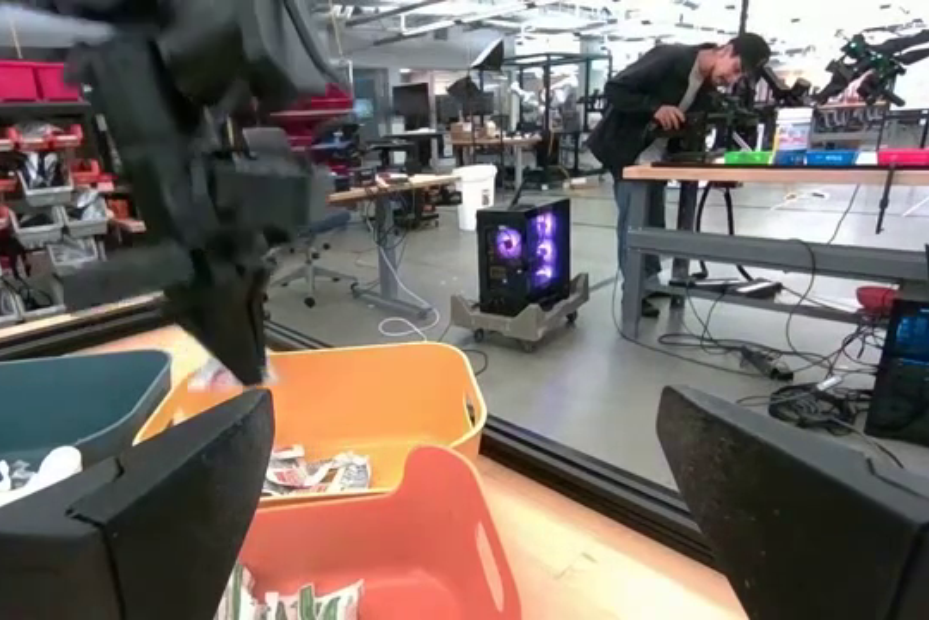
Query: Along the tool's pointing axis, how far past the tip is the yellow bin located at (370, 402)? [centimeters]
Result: About 29.5 cm.
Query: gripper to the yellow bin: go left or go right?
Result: Left.
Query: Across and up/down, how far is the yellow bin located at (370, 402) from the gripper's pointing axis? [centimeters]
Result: Left 4.1 cm and down 16.7 cm.
